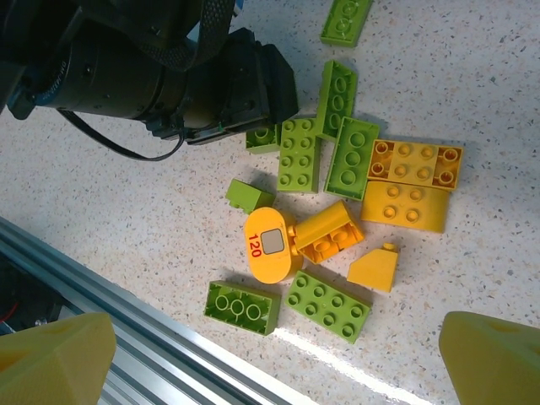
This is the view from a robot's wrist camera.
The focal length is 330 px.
Between the green brick located at (327, 305) and point (149, 192), which is further from where the shot was taken? I'd go with point (149, 192).
Depth of point (55, 132) from the viewer? Answer in millimeters. Roughly is fine. It's roughly 458 mm from the lens.
Can you measure the green brick located at (327, 305) to point (149, 192)? Answer in millimeters. Roughly is fine. approx 234 mm
